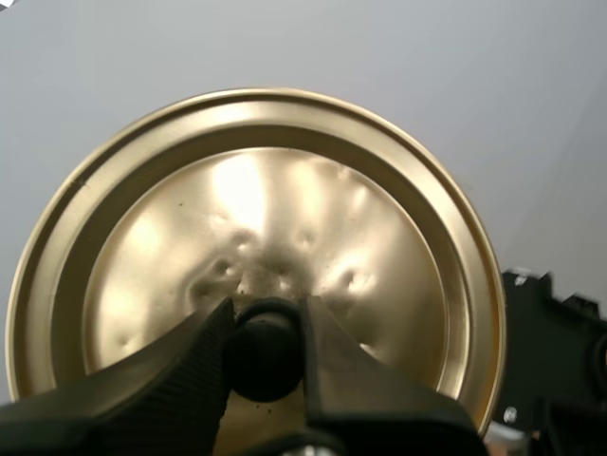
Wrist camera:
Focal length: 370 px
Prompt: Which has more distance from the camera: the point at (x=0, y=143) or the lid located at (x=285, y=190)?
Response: the point at (x=0, y=143)

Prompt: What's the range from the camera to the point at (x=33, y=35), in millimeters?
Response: 319mm

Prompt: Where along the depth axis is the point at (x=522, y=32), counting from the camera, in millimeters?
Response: 399mm

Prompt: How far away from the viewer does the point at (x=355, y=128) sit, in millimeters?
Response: 167mm

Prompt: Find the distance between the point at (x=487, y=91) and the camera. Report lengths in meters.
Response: 0.41m

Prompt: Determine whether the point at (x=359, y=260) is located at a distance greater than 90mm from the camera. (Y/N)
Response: Y

